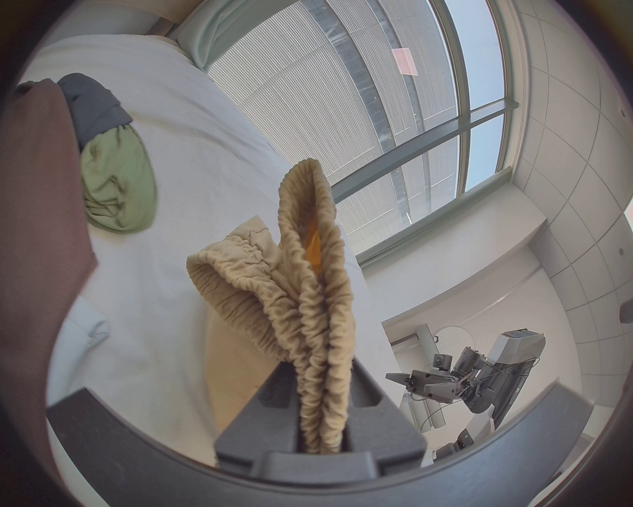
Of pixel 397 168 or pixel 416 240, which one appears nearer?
pixel 397 168

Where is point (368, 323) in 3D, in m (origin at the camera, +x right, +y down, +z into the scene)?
(0.248, 0.333, 0.756)

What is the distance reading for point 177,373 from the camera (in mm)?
113

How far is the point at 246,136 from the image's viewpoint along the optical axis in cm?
56.9

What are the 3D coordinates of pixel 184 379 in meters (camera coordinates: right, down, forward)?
(-0.128, 0.121, 0.114)

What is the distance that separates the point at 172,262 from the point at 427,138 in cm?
179.2

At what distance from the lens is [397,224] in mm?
1934

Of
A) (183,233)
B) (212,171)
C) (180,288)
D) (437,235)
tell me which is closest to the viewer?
(180,288)

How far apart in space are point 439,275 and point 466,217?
32.42 inches

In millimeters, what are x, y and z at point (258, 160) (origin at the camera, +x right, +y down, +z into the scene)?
(-213, -344, 564)

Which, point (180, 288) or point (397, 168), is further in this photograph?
point (397, 168)

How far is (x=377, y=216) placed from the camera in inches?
70.49

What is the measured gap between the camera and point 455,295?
78.71 inches

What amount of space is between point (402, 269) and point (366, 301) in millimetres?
1235

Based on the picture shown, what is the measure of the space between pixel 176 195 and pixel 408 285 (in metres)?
2.142

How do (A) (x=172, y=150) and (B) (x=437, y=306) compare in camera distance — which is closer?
(A) (x=172, y=150)

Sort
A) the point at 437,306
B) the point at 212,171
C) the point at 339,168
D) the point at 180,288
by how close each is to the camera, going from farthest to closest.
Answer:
the point at 437,306
the point at 339,168
the point at 212,171
the point at 180,288

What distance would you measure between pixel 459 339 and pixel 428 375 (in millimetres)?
2530

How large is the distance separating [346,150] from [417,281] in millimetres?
1587

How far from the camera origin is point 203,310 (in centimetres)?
17.4

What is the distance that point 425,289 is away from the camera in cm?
173.9

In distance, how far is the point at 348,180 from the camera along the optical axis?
141.0cm

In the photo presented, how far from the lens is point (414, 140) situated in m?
1.190
